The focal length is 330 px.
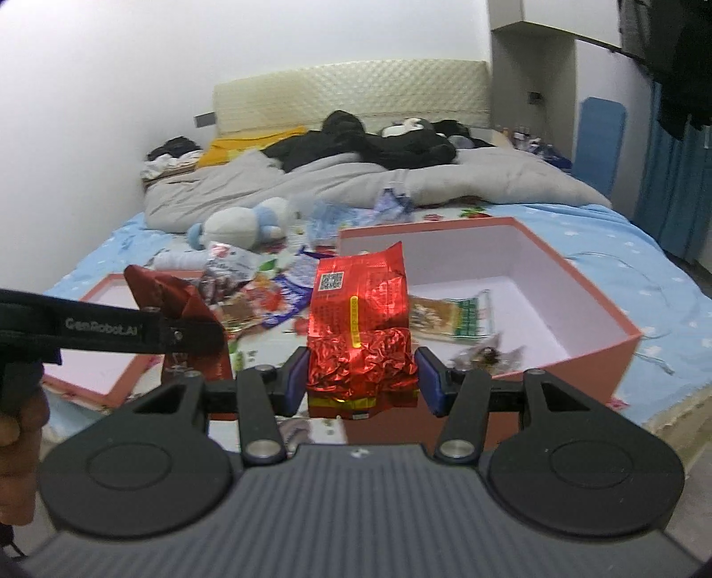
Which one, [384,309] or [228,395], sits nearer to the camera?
[228,395]

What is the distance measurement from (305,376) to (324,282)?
59mm

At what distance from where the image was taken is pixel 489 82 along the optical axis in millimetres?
1769

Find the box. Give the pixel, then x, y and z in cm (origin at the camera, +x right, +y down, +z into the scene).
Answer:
(592, 356), at (20.0, 7.0, 22.9)

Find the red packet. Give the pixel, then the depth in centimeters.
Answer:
(361, 329), 14.2 centimeters

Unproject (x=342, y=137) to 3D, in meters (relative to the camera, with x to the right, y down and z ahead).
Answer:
(-0.067, -0.486, 1.095)

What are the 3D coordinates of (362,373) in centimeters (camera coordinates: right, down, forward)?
(0.1, 4.0, 12.9)

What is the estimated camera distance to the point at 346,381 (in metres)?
0.128

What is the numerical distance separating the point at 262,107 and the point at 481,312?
197.7cm

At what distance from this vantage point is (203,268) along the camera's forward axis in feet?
1.994

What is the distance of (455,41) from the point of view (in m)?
1.694

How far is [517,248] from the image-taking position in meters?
0.515

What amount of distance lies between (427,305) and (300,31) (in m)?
2.073

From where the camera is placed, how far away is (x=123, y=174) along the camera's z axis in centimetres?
155.1

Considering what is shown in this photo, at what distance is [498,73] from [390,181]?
159.7cm

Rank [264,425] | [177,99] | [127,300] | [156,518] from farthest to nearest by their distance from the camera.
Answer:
1. [177,99]
2. [127,300]
3. [264,425]
4. [156,518]

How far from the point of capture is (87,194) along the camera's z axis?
4.128 feet

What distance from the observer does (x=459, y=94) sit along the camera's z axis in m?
1.799

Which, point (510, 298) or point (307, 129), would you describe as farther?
point (307, 129)
